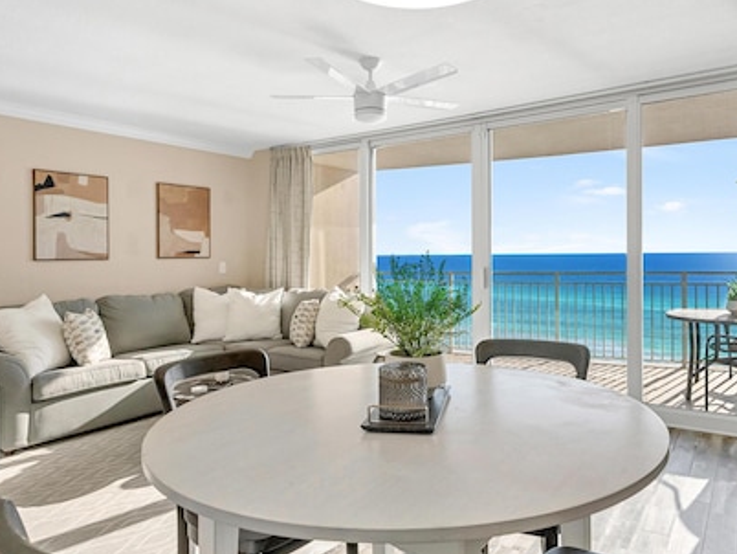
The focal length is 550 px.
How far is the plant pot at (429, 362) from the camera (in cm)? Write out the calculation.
Edges: (381, 360), (446, 362)
Real size ≈ 18.5 cm
Size in pixels = √((446 - 381)² + (362 - 360)²) = 65 px
Depth = focal length × real size / size in pixels = 550 × 18.5 / 65 = 156.5 cm
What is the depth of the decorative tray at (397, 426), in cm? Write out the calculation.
Edges: (360, 427), (449, 403)
Real size ≈ 22.3 cm
Size in pixels = √((449 - 360)² + (427 - 403)²) = 92 px
Depth = focal length × real size / size in pixels = 550 × 22.3 / 92 = 133.3 cm
